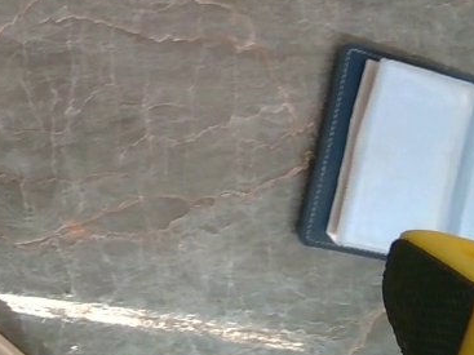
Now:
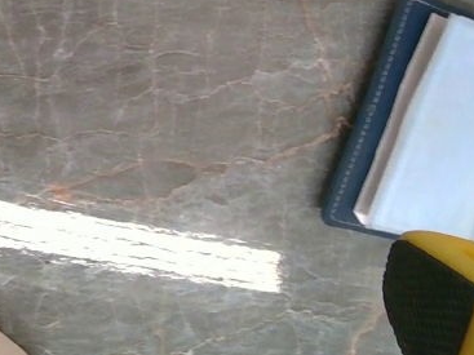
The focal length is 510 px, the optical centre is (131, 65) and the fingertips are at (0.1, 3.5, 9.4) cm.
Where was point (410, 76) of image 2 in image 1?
[356, 112]
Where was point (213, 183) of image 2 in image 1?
[205, 215]
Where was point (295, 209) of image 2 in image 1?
[278, 235]
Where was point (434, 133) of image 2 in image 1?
[385, 159]
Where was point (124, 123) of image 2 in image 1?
[125, 166]
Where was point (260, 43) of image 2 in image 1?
[233, 93]
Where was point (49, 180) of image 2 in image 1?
[66, 217]
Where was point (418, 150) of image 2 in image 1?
[373, 174]
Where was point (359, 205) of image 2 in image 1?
[330, 226]
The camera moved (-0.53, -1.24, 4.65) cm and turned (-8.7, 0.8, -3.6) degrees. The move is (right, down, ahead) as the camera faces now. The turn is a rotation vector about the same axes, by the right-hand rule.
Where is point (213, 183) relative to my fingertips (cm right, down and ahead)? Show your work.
In image 1: (205, 215)
Lens distortion: small
Without the rotation = (205, 215) rotated by (8.7, -0.8, 3.6) degrees = (189, 138)
Shift in y = 138 - 183 = -45 px
Pixels from centre = 138 - 65 = 73 px
Depth = (focal length * move down - pixels from centre * move ahead) / shift = (510 * (-1.24) - 73 * 4.65) / (-45) = (-632.4 - 339.45) / (-45) = -971.85 / (-45) = 21.6 cm
Right of the camera = (x - centre x) * depth / focal length = (213 - 131) * 21.6 / 510 = 3.5 cm
Down from the camera = (y - centre y) * depth / focal length = (183 - 65) * 21.6 / 510 = 5.0 cm
Offset = (right, down, depth) - fingertips = (3.5, 5.0, 21.6) - (0.1, 3.5, 9.4) = (3.4, 1.5, 12.2) cm
Between the fingers? no
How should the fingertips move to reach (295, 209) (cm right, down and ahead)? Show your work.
In image 1: (278, 235)
Lens distortion: small
Without the rotation = (278, 235) rotated by (8.7, -0.8, 3.6) degrees = (257, 160)
Shift in y = 160 - 209 = -49 px
Pixels from centre = 160 - 65 = 95 px
Depth = (focal length * move down - pixels from centre * move ahead) / shift = (510 * (-1.24) - 95 * 4.65) / (-49) = (-632.4 - 441.75) / (-49) = -1074.15 / (-49) = 21.9 cm
Right of the camera = (x - centre x) * depth / focal length = (295 - 131) * 21.9 / 510 = 7.0 cm
Down from the camera = (y - centre y) * depth / focal length = (209 - 65) * 21.9 / 510 = 6.2 cm
Offset = (right, down, depth) - fingertips = (7.0, 6.2, 21.9) - (0.1, 3.5, 9.4) = (6.9, 2.7, 12.5) cm
Between the fingers? no
